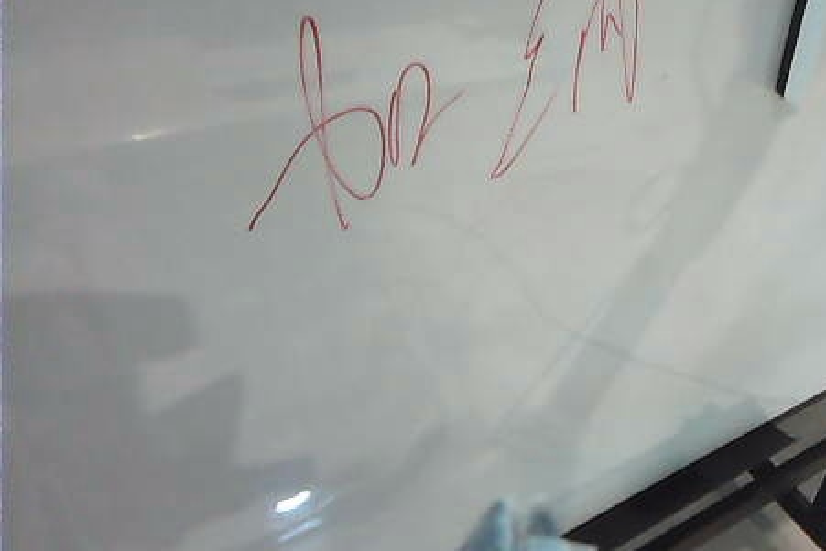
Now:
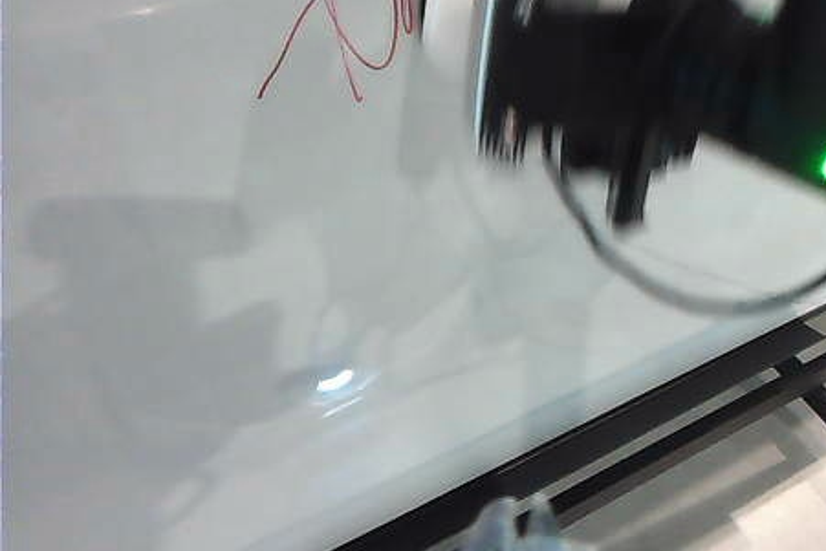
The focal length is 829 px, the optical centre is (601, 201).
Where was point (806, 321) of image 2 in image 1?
[777, 424]
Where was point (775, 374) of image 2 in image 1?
[749, 478]
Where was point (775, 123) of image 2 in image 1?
moved
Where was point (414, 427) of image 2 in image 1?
[386, 547]
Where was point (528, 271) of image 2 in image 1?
[503, 385]
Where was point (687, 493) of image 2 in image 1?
out of view
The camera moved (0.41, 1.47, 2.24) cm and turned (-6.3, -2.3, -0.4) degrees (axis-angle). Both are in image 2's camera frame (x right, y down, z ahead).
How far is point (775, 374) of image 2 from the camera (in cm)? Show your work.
Same point in image 1: (749, 478)
Lens distortion: small
Without the rotation = (749, 478) rotated by (6.3, 2.3, 0.4) degrees = (777, 383)
Disparity in y = 383 − 374 = 9 px, too small to triangulate
Estimated depth ≈ 110.9 cm
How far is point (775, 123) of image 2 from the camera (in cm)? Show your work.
Same point in image 1: it moved, so can't triangulate
Estimated depth ≈ 30.4 cm
